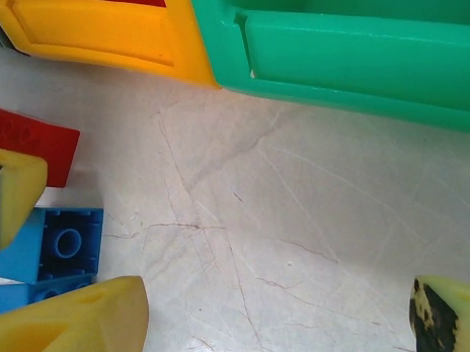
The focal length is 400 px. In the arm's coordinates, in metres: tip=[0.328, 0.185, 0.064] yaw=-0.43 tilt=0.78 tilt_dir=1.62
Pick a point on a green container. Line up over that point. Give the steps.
Green container: pixel (335, 4)
Spot straight below the gripper: (340, 275)
Gap right in the picture ~ 0.005 m
Gap up in the picture ~ 0.099 m
Picture right, in the arm's axes = (cos(yaw), sin(yaw)) = (cos(-0.43), sin(-0.43)) = (0.909, -0.417)
Picture up, in the arm's axes = (-sin(yaw), cos(yaw)) = (0.417, 0.909)
Move = gap right * picture right + gap up * picture up = 0.005 * (0.909, -0.417) + 0.099 * (0.417, 0.909) = (0.046, 0.088) m
Target = tip + move = (0.328, 0.185) + (0.046, 0.088) = (0.374, 0.273) m
Length of the move = sqrt(0.046**2 + 0.088**2) = 0.099 m
Already lined up (within 0.02 m)? 0.099 >= 0.02, so no
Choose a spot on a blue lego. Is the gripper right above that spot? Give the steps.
Blue lego: pixel (57, 246)
Spot straight below the gripper: (340, 275)
Gap right in the picture ~ -0.125 m
Gap up in the picture ~ 0.010 m
Picture right, in the arm's axes = (cos(yaw), sin(yaw)) = (cos(-0.43), sin(-0.43)) = (0.909, -0.417)
Picture up, in the arm's axes = (-sin(yaw), cos(yaw)) = (0.417, 0.909)
Move = gap right * picture right + gap up * picture up = -0.125 * (0.909, -0.417) + 0.010 * (0.417, 0.909) = (-0.109, 0.061) m
Target = tip + move = (0.328, 0.185) + (-0.109, 0.061) = (0.219, 0.246) m
Length of the move = sqrt((-0.109)**2 + 0.061**2) = 0.125 m
Lined up (within 0.02 m)? 0.125 >= 0.02, so no
